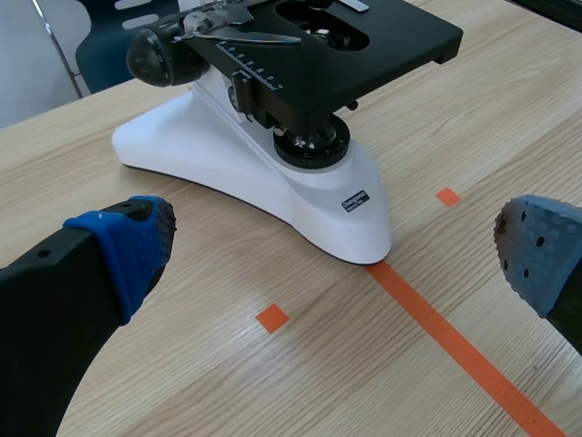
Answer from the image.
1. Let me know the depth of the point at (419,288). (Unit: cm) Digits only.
33.8
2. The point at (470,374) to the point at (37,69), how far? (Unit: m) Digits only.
1.267
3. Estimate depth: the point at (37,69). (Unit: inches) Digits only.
43.3
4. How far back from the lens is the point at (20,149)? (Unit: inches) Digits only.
17.8
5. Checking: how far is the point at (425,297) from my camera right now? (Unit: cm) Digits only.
33.2
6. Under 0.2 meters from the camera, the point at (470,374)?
no
